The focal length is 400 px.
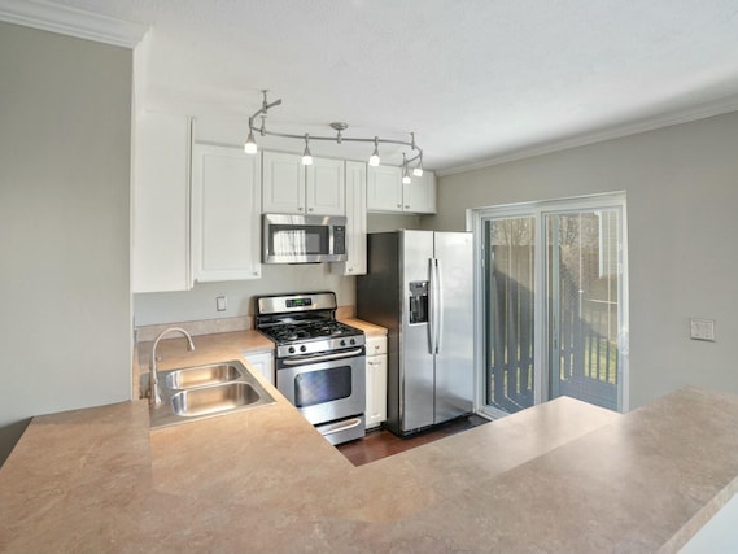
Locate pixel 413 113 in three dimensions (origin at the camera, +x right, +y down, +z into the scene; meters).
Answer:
(0.26, -0.96, 2.33)

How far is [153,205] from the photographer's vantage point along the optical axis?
7.33 ft

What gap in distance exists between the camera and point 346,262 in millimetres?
3582

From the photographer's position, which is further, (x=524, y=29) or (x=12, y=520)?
(x=524, y=29)

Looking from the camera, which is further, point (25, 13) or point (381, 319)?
point (381, 319)

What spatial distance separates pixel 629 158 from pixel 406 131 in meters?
1.45

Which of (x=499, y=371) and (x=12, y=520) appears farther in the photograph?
(x=499, y=371)

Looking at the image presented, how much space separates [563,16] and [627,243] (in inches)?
68.9

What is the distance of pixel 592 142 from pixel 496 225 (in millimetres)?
1177

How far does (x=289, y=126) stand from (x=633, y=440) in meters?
2.41

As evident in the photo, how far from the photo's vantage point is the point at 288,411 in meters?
1.70

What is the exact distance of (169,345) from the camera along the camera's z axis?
9.50 feet

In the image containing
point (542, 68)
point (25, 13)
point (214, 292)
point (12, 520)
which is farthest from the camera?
point (214, 292)

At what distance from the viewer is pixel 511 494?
750 millimetres

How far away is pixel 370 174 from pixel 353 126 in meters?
1.09

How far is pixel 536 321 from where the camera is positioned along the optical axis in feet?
11.0

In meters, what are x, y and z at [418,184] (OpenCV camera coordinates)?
(0.50, -0.93, 4.00)

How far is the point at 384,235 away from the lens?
3.45 m

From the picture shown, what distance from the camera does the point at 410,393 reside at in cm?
338

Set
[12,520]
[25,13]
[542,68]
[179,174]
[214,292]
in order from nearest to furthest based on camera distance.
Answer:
[12,520], [25,13], [542,68], [179,174], [214,292]

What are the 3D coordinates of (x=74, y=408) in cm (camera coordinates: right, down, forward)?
(-109, 49, 152)

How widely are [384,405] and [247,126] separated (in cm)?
246

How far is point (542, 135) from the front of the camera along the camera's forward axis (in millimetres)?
2755
